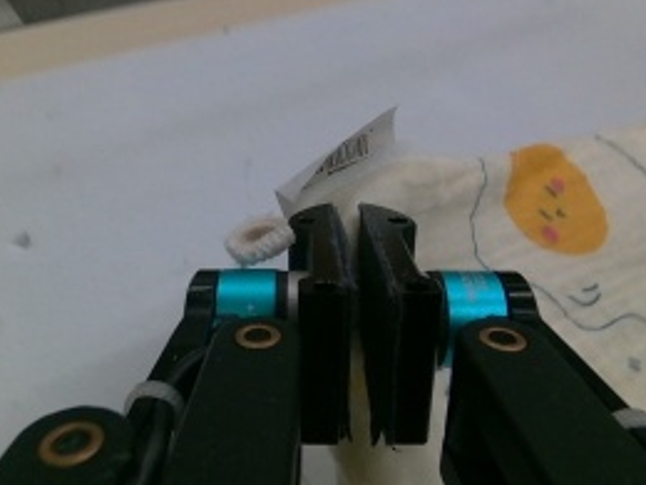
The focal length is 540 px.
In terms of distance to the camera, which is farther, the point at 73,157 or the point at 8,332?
the point at 73,157

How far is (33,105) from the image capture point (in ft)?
0.71

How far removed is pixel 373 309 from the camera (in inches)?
3.50

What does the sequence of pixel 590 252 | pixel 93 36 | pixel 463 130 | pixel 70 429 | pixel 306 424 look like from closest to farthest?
pixel 70 429 < pixel 306 424 < pixel 590 252 < pixel 463 130 < pixel 93 36

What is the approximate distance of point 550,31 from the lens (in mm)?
304

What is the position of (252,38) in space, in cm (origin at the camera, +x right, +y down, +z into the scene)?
(-3.6, -10.2, 26.5)

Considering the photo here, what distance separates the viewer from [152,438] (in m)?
0.06

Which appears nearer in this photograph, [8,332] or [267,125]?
[8,332]

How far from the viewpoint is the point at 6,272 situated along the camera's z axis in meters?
0.17

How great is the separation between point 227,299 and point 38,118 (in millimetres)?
174

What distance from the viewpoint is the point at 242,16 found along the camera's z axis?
0.28 m

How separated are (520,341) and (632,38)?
1.014 ft

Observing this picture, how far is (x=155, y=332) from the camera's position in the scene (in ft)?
0.53

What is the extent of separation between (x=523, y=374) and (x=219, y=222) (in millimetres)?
139

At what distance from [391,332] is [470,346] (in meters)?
0.01

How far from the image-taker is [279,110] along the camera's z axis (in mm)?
232

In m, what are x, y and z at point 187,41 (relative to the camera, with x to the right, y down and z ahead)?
(-0.067, -0.099, 0.258)
